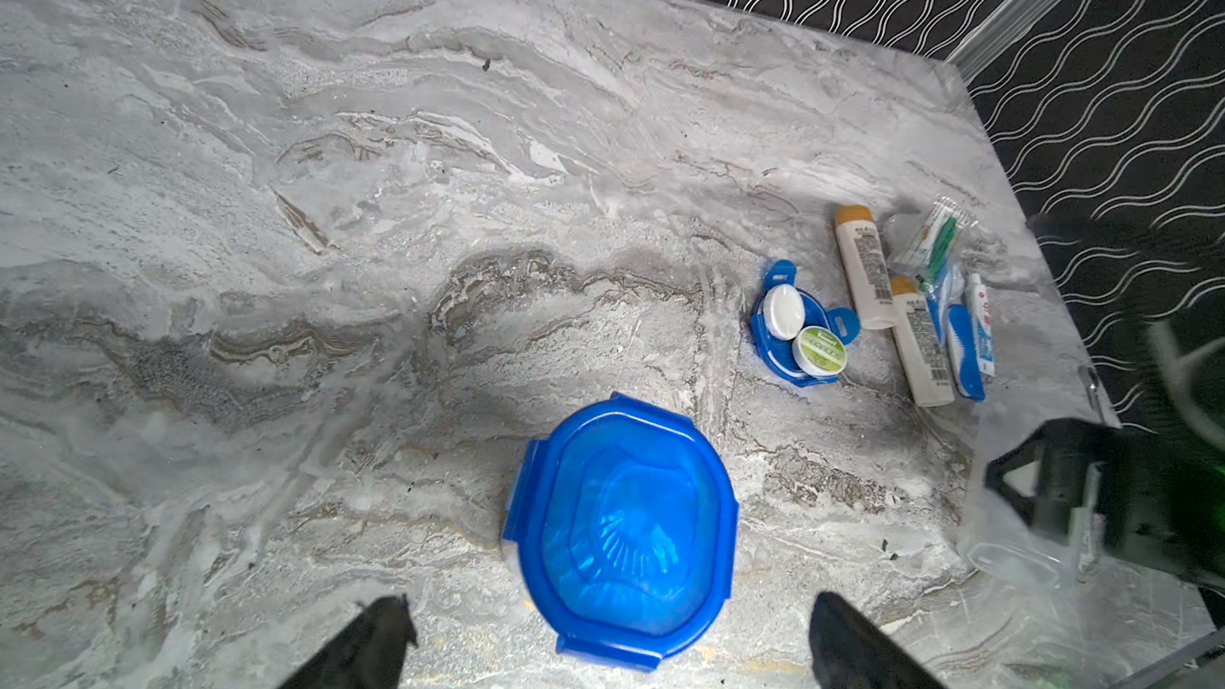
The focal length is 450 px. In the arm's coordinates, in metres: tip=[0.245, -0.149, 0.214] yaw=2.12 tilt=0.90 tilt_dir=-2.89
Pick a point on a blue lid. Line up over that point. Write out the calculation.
Blue lid: pixel (624, 524)
Going straight down, the gripper lands at: (549, 601)
Offset right in the image: about 0.026 m
Offset up in the image: about 0.023 m
Image right, in the arm's axes = (cos(yaw), sin(yaw)) = (cos(2.12), sin(2.12)) = (-0.522, 0.853)
Image up, in the arm's axes = (-sin(yaw), cos(yaw)) = (-0.853, -0.522)
Move = offset right * image right + offset up * image up = 0.026 * (-0.522, 0.853) + 0.023 * (-0.853, -0.522) = (-0.033, 0.010) m
Goal = tip + move = (0.245, -0.149) + (-0.033, 0.010) = (0.212, -0.139) m
Distance to move = sqrt((-0.033)^2 + 0.010^2) = 0.034 m
Lined up before the move (within 0.02 m)? 0.034 >= 0.02, so no
